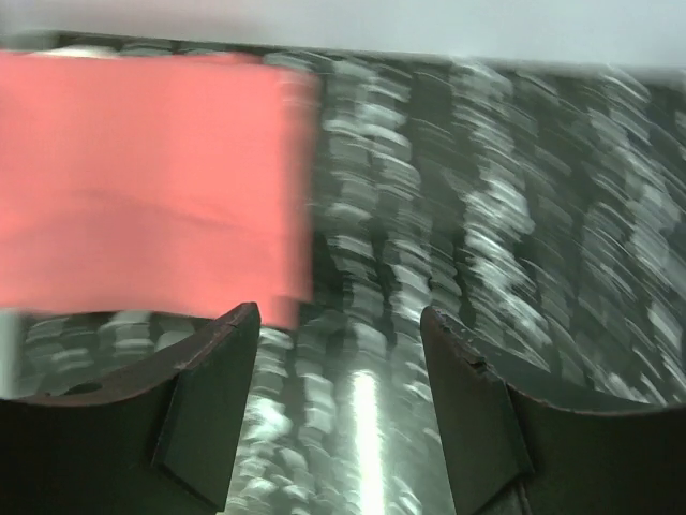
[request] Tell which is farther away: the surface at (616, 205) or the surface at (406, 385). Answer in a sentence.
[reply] The surface at (616, 205) is deeper.
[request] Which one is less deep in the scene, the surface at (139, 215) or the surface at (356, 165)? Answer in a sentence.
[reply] The nearer one is the surface at (139, 215).
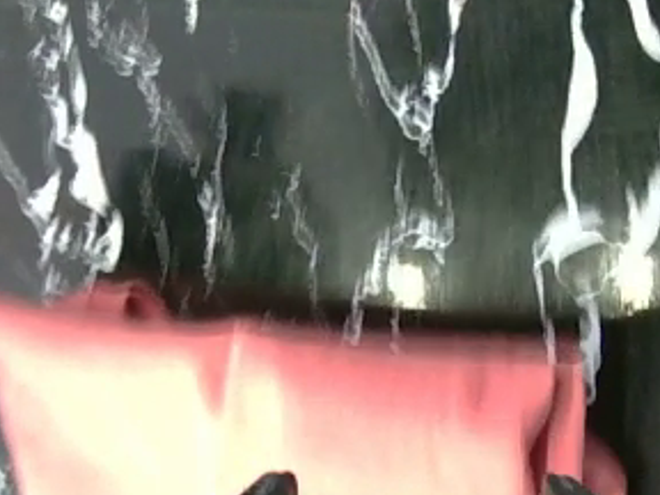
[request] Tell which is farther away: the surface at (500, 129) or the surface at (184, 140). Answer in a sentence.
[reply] The surface at (184, 140) is deeper.
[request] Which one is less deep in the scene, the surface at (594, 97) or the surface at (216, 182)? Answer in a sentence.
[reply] The nearer one is the surface at (594, 97).
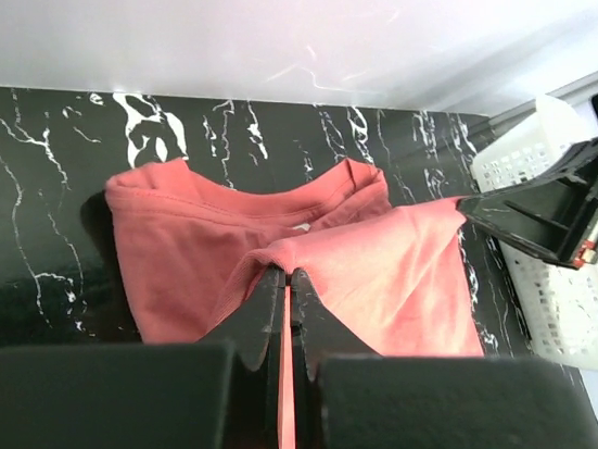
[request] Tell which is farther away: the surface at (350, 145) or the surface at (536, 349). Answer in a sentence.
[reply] The surface at (536, 349) is deeper.
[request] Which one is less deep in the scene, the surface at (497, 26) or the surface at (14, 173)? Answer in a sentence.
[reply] The nearer one is the surface at (14, 173).
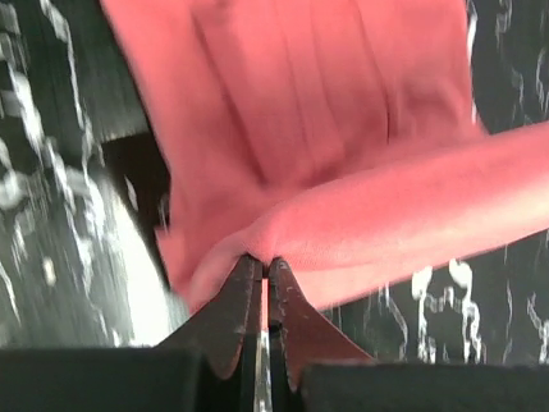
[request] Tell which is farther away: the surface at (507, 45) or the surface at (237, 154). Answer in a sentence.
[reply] The surface at (507, 45) is deeper.
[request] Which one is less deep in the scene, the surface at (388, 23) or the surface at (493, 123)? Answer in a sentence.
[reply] The nearer one is the surface at (388, 23).
